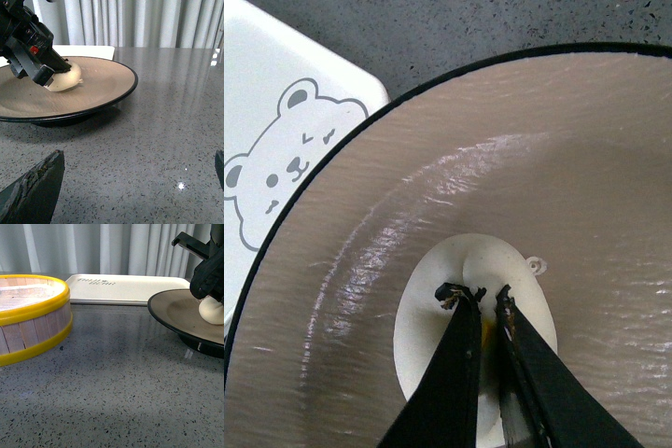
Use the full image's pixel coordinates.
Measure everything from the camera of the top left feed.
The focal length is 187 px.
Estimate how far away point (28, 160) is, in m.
0.193
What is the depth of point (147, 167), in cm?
18.4
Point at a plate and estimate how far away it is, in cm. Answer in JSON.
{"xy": [107, 75], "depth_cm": 31.7}
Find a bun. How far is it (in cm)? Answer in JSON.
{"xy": [67, 79], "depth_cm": 27.5}
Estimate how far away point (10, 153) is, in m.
0.201
